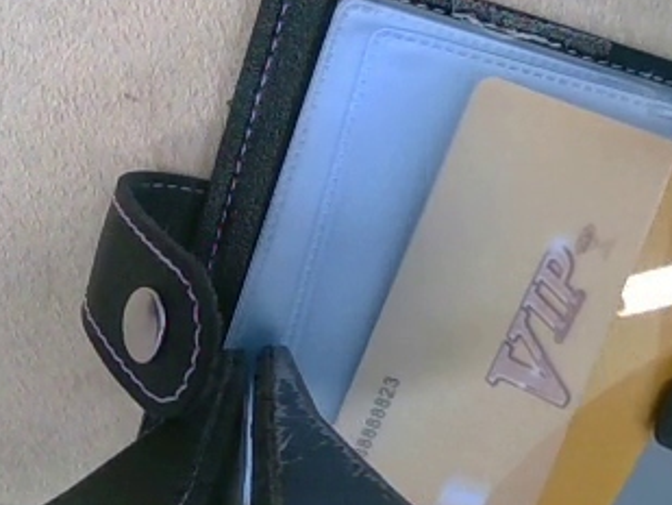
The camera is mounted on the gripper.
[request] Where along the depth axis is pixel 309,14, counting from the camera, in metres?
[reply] About 0.129 m from the camera.
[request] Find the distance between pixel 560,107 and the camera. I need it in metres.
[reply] 0.138 m, roughly.
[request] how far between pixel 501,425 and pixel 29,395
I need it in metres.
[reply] Looks like 0.085 m.
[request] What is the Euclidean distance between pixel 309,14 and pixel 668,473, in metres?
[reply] I get 0.114 m.
